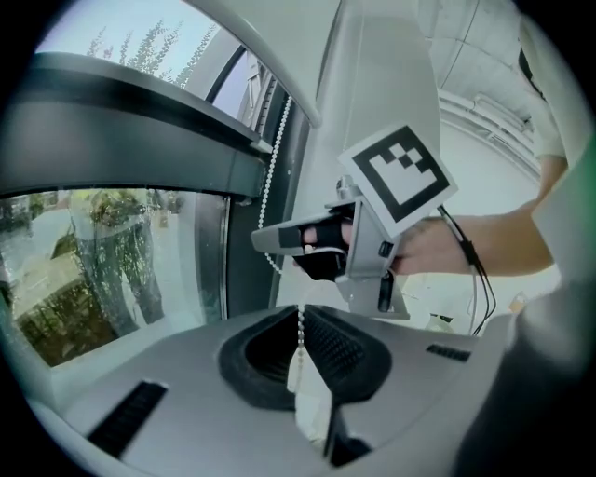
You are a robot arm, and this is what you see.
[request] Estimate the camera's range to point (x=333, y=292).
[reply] 25.6 cm
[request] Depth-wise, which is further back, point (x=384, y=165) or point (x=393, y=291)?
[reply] point (x=393, y=291)
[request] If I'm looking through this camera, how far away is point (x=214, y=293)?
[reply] 35.6 cm
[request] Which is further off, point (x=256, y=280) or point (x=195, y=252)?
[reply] point (x=195, y=252)
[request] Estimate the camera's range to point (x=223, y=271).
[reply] 31.4 cm
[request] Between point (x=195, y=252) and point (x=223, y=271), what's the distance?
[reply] 14.5 cm
